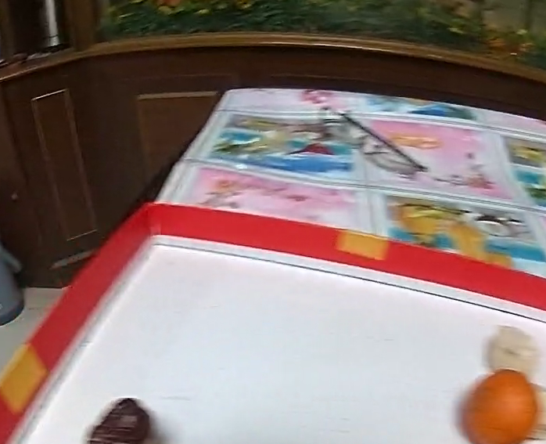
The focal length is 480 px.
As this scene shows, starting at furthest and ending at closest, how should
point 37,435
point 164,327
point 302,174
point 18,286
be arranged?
point 18,286 → point 302,174 → point 164,327 → point 37,435

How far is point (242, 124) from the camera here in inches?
18.48

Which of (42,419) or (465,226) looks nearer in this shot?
(42,419)

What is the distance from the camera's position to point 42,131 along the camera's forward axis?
3.947 ft

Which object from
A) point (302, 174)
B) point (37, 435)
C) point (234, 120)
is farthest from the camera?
point (234, 120)

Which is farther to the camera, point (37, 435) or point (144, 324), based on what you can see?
point (144, 324)

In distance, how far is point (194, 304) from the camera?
0.233 m

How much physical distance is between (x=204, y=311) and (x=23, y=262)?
1.350m

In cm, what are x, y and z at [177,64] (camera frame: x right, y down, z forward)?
(-23.3, -41.3, 118.3)

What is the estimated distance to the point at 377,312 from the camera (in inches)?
9.21

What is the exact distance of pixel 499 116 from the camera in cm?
50.2

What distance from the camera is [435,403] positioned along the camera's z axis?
186 millimetres

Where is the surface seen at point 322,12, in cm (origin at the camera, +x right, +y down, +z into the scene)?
(12.5, -54.2, 115.1)

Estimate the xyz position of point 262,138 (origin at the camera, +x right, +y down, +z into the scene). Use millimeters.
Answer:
(-9, -78, 445)

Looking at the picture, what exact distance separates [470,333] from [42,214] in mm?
1314

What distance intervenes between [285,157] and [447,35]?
37.26 inches

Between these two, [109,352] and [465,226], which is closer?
[109,352]

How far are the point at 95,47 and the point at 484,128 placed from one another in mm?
1046

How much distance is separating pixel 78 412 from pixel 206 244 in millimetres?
123

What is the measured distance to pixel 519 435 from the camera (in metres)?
0.152

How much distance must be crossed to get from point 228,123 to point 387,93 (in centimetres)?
81.1

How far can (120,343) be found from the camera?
0.208 m

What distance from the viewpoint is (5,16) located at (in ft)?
3.654
